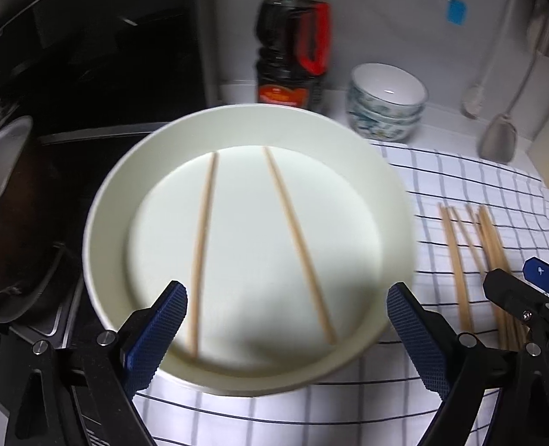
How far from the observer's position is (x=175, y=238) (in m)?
0.253

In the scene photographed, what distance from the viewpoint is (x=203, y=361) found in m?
0.189

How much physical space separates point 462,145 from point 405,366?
422mm

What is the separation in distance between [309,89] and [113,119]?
337 millimetres

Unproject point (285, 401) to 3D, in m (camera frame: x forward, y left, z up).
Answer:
(0.191, -0.007, -0.155)

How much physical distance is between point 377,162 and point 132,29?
1.186ft

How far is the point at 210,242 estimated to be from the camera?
0.825ft

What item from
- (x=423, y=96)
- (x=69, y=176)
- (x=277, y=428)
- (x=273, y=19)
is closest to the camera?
(x=277, y=428)

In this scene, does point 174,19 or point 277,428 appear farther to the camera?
point 174,19

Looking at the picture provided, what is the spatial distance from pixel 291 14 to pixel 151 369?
0.331 metres

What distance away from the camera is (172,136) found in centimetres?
27.4

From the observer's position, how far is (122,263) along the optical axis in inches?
9.14

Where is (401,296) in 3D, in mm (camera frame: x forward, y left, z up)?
(96, -51, -31)

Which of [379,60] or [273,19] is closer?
[273,19]

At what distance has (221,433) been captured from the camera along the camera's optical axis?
0.171 metres

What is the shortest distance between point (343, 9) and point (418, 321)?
1.347ft

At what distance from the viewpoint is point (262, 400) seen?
0.191 metres

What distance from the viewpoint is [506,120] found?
318 millimetres

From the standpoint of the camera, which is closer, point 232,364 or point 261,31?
point 232,364

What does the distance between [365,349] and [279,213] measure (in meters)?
0.163

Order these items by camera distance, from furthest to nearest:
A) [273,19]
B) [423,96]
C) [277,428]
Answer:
1. [423,96]
2. [273,19]
3. [277,428]

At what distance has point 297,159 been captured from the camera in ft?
1.034

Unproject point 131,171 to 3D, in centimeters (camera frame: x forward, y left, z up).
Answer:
(24.7, 15.2, 5.3)
